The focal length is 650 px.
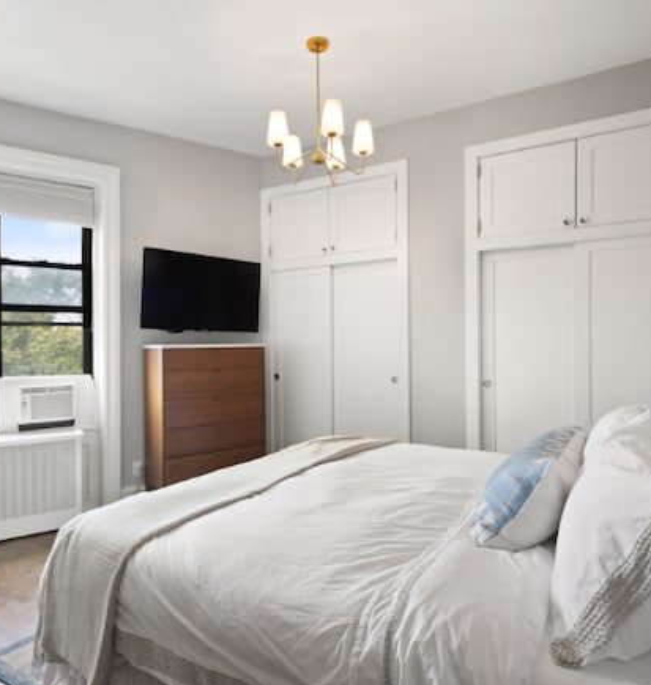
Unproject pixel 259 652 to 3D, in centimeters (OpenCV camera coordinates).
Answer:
(-15, 68, 151)

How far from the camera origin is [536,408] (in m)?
3.98

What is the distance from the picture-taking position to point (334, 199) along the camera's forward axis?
189 inches

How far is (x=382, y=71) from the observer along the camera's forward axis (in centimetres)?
353

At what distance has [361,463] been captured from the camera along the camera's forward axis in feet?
9.05

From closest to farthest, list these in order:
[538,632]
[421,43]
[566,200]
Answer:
1. [538,632]
2. [421,43]
3. [566,200]

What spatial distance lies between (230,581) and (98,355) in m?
3.03

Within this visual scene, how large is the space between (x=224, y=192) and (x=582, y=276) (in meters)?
2.72

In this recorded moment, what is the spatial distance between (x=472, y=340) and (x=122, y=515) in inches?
107

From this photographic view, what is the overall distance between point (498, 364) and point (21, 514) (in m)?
3.06

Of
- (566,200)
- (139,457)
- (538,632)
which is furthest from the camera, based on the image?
(139,457)

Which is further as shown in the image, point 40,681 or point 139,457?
point 139,457

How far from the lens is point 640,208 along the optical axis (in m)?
3.52

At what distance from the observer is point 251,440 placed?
16.0 feet

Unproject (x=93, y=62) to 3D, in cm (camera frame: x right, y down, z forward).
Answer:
(-124, -150, 330)

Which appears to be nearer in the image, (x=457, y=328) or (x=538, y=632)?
(x=538, y=632)

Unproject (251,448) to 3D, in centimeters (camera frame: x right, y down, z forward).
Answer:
(-55, 77, 491)

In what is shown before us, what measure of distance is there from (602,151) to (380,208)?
4.97 ft

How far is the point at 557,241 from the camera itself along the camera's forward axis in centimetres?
380

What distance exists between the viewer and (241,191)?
5.14 metres

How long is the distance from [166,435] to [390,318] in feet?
5.63

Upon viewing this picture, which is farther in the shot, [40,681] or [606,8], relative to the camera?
[606,8]

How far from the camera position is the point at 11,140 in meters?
3.86
